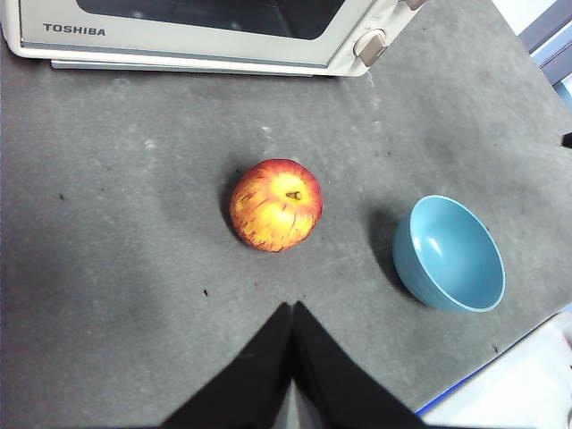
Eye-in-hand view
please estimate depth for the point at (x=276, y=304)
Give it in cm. 34.0 cm.
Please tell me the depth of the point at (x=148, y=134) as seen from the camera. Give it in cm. 35.4 cm.
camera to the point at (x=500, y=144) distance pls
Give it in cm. 67.0 cm.
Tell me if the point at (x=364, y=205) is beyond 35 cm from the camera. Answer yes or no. Yes.
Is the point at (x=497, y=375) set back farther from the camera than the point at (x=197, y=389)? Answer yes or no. Yes.
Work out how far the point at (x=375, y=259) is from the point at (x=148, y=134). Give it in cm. 24.9 cm.
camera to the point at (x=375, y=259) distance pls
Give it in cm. 41.8 cm.
